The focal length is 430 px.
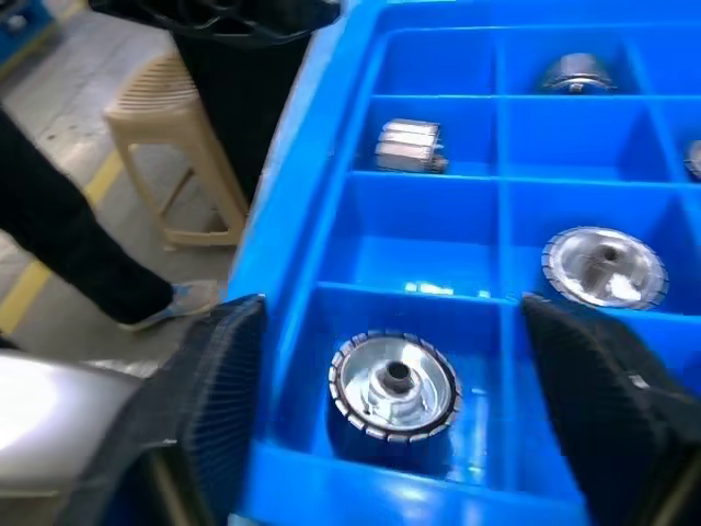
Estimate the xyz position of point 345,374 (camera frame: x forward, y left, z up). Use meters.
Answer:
(0.109, 0.000, -0.028)

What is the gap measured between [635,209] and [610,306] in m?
0.037

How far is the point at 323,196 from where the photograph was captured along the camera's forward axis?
137 mm

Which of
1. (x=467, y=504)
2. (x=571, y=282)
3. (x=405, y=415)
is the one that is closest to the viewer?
(x=467, y=504)

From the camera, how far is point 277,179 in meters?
0.133

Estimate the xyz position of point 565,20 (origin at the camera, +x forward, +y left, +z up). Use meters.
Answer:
(0.173, -0.089, 0.099)

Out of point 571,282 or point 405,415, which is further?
point 571,282

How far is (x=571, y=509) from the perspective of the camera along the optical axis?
3.03 inches

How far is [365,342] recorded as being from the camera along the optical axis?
0.113 metres

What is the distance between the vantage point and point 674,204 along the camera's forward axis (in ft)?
0.435

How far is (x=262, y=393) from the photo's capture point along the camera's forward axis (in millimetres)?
101

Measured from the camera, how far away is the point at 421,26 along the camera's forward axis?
19.1 cm

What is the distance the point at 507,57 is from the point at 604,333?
0.151 meters

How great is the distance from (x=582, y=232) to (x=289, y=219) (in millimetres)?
90

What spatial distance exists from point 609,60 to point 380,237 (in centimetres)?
11.9

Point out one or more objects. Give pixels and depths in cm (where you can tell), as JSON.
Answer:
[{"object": "beige plastic stool", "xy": [180, 148]}, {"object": "roller", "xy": [392, 386], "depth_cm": 10.5}]

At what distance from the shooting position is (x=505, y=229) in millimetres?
134

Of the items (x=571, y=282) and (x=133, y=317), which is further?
(x=133, y=317)
